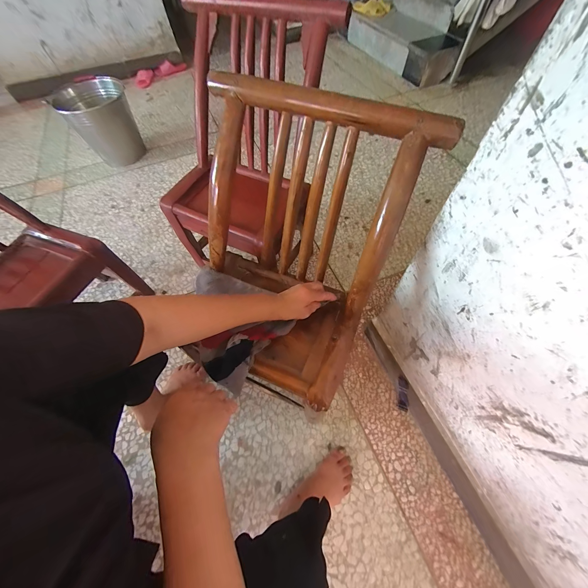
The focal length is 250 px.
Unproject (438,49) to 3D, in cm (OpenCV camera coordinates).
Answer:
(89.4, -151.9, 156.2)

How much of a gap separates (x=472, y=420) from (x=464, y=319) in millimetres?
231

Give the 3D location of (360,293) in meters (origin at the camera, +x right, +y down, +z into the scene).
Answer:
(0.122, 0.000, 0.466)

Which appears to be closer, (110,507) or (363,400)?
(110,507)

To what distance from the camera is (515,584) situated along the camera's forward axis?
1.756ft

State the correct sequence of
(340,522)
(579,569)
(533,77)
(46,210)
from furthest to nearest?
1. (46,210)
2. (340,522)
3. (579,569)
4. (533,77)

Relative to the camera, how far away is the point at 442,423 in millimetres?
609

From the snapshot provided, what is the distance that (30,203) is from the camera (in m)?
1.22

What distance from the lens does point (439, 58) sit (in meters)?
1.58

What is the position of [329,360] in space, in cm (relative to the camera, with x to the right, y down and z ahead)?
(7.1, 13.2, 50.0)

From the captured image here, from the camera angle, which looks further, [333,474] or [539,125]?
[333,474]

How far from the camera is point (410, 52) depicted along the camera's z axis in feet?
5.30

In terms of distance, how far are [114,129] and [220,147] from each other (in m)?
1.21

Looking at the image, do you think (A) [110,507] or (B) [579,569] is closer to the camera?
(A) [110,507]

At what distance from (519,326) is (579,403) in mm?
102

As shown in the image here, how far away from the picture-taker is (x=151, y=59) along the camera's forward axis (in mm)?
1926

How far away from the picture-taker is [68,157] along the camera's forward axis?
1.39 metres

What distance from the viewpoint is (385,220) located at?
388 millimetres

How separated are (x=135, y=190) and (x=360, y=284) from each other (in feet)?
4.24

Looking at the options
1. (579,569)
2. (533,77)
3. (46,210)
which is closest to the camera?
(533,77)

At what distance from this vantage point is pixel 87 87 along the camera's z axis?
124.8cm

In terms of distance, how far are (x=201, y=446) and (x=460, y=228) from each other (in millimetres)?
437

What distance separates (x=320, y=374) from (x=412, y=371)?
0.31 m
